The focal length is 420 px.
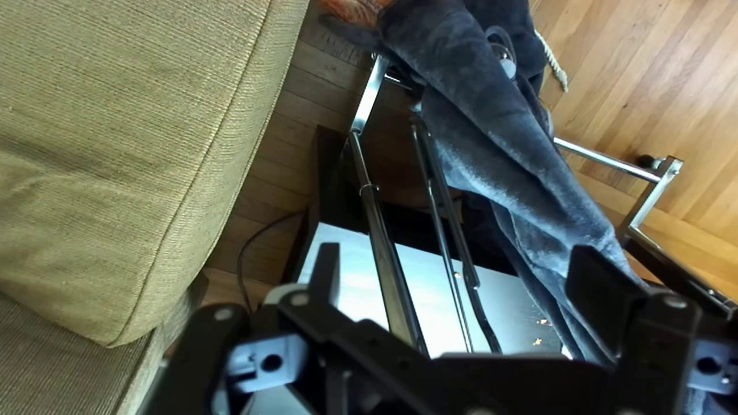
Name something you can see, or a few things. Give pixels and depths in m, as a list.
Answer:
- clothes rack (605, 158): 0.909 m
- olive cushion (132, 150): 0.427 m
- grey-blue plush garment (507, 150): 0.332 m

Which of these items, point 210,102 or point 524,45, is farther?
point 524,45

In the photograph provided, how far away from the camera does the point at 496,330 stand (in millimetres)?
626

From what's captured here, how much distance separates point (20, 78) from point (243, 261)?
2.223 ft

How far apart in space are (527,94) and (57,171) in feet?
2.28

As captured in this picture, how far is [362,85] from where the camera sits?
88.4 centimetres

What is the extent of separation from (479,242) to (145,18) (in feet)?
1.67

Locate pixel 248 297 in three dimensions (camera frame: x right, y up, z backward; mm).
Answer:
(-311, -224, -1066)

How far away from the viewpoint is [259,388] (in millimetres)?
114

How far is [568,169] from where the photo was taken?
0.965 ft

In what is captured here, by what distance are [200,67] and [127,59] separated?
64mm

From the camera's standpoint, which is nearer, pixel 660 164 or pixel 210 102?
pixel 210 102

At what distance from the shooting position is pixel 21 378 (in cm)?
45.0

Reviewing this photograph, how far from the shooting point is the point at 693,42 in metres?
0.93

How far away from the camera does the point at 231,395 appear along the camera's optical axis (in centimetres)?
9.6

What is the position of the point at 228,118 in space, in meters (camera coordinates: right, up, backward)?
(-0.146, 0.091, -0.429)

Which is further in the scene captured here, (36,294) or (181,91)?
(36,294)

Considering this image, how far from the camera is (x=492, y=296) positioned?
23.52 inches
